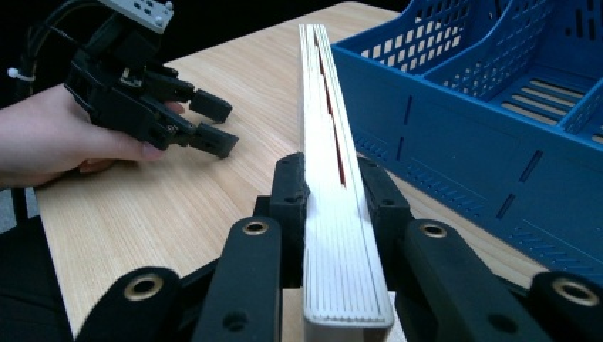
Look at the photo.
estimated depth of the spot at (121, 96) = 8.9 inches
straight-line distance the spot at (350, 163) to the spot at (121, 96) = 7.9 inches
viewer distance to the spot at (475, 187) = 8.2 inches
